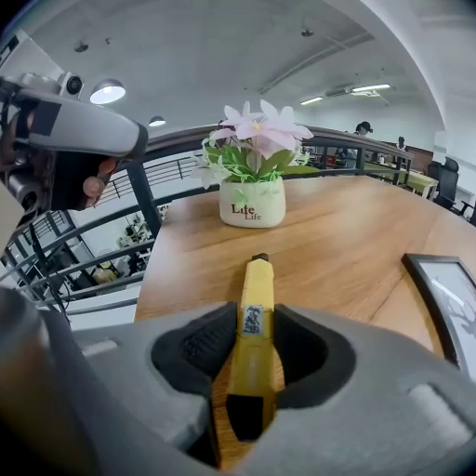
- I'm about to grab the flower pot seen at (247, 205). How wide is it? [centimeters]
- I'd estimate 7.4 cm.
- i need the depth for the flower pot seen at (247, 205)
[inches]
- It's 9.0 in away.
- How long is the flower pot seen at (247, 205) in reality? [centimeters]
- Best guess, 11.7 cm.
